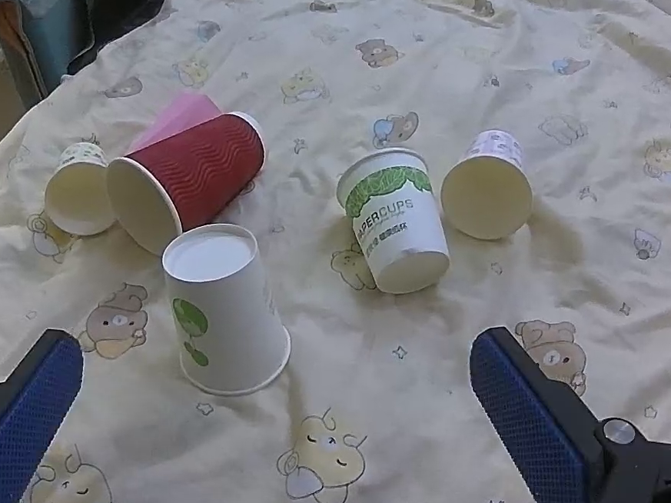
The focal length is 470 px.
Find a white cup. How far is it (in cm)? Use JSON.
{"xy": [232, 334], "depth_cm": 24.6}
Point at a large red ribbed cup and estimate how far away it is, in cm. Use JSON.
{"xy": [168, 188], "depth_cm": 32.9}
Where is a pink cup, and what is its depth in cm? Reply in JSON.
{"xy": [185, 111], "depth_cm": 43.6}
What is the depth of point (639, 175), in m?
0.334
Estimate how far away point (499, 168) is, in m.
0.307
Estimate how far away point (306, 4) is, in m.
0.769
